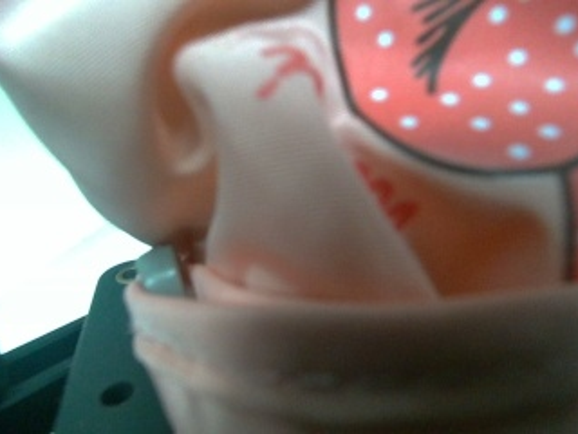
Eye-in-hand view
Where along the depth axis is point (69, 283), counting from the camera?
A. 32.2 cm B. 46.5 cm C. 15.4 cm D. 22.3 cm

A. 32.2 cm

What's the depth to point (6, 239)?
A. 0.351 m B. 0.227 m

A. 0.351 m

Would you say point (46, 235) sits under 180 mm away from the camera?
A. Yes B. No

B. No

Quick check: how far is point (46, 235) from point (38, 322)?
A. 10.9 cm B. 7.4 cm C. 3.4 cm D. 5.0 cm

B. 7.4 cm

